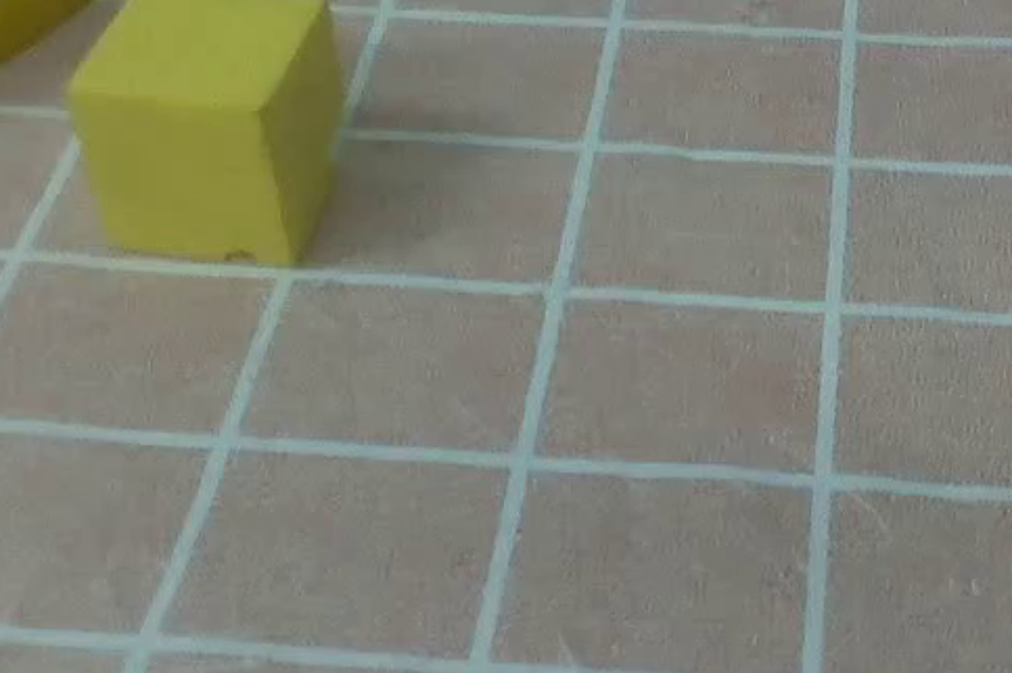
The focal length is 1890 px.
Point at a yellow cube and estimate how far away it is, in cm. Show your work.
Pixel: (208, 84)
Endpoints: (72, 109), (334, 133)
Size in the image = sqrt((334 - 72)^2 + (133 - 109)^2) = 263 px
Actual size: about 4.5 cm
Distance from the camera = focal length * actual size / size in the image = 1890 * 4.5 / 263 = 32.3 cm
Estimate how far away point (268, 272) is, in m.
0.336
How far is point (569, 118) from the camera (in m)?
0.365
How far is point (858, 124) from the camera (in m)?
0.362
